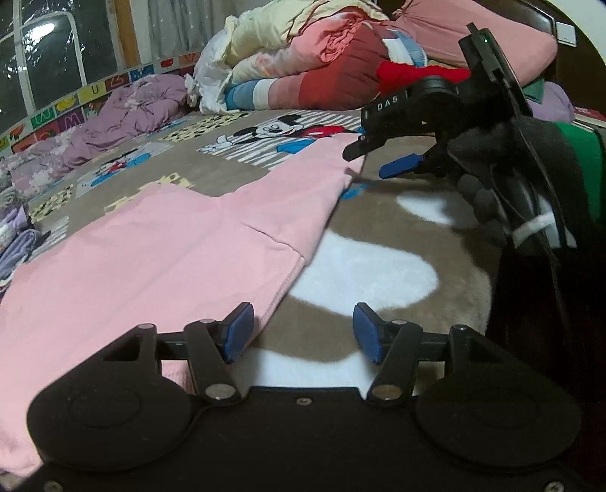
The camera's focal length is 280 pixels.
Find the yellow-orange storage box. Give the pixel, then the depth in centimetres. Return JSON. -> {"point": null, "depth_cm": null}
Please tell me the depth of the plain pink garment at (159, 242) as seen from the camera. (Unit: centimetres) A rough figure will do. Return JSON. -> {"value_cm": 25}
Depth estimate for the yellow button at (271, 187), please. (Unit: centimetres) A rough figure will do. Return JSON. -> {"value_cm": null}
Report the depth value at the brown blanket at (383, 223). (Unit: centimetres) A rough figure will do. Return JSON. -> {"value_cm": 23}
